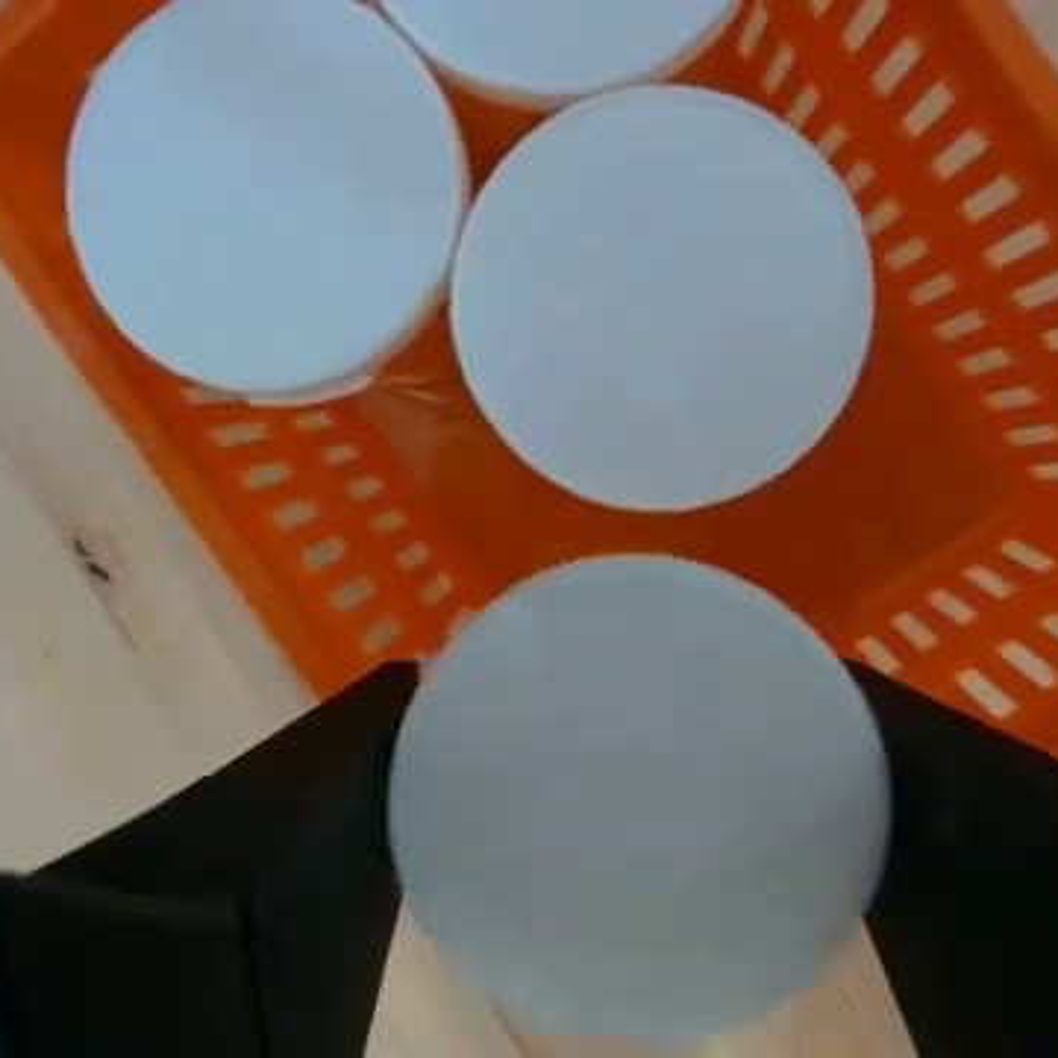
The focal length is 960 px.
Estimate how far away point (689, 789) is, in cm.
7.8
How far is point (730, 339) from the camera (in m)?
0.10
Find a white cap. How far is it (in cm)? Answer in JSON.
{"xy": [268, 157], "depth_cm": 10.3}
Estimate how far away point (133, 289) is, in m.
0.11
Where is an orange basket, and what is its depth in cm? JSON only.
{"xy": [1056, 533], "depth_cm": 14.9}
